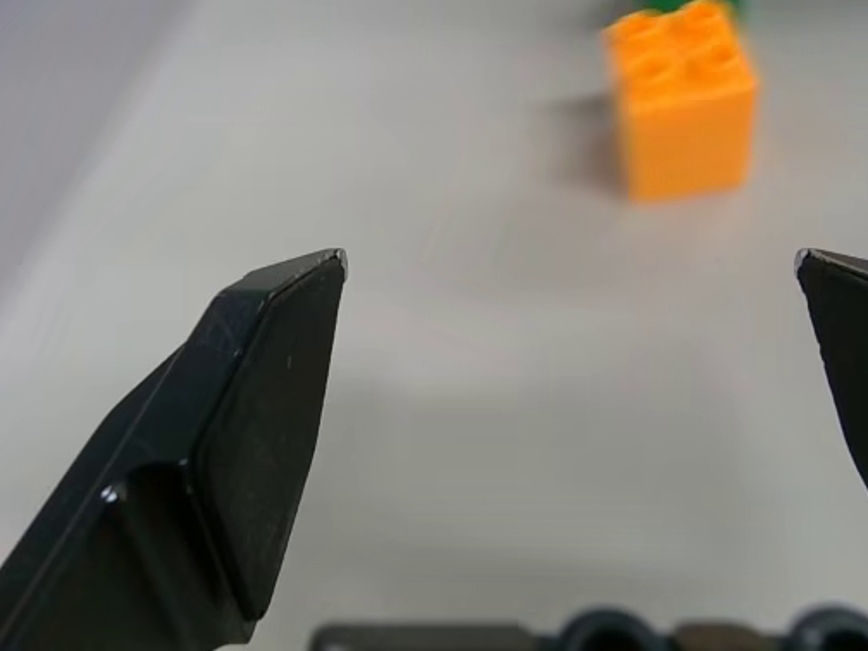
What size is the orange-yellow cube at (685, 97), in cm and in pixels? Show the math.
Actual span ~ 4.7 cm
Edge pixels: (673, 12), (699, 192)
Span in the image = sqrt((699 - 673)**2 + (192 - 12)**2) = 182 px
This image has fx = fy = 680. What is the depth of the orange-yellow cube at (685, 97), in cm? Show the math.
Distance from the camera = focal length * actual span / span in the image = 680 * 4.7 / 182 = 17.6 cm
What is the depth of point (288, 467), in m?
0.078
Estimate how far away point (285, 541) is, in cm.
7.8
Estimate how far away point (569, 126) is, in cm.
20.2
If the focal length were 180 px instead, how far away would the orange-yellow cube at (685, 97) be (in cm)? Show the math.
Distance from the camera = focal length * actual span / span in the image = 180 * 4.7 / 182 = 4.6 cm
